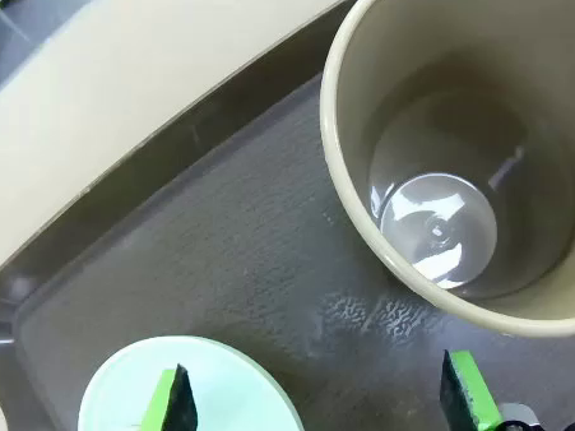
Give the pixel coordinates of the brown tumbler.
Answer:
[511, 131]

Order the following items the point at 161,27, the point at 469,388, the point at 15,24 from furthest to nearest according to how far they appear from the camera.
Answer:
1. the point at 15,24
2. the point at 161,27
3. the point at 469,388

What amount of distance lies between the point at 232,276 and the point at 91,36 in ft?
0.64

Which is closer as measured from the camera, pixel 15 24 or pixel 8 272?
pixel 8 272

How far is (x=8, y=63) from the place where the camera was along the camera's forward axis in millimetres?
1314

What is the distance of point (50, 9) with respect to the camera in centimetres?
133.0

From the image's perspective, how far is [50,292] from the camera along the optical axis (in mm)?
252

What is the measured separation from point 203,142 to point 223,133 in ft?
0.04

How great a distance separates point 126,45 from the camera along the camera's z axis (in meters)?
0.28

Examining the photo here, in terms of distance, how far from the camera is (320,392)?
233 mm

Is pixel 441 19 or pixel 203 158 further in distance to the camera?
pixel 203 158

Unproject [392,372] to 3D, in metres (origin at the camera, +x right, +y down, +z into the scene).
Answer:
(0.056, 0.084, 0.233)

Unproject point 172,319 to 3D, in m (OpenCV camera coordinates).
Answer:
(-0.063, 0.057, 0.244)

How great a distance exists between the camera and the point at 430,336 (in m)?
0.24

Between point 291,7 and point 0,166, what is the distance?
0.731 ft

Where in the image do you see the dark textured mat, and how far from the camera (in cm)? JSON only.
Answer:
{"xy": [231, 246], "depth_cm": 25.0}

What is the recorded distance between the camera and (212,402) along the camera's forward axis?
0.20 metres

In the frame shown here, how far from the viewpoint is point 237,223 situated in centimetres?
25.2

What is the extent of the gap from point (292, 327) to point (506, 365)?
0.12m
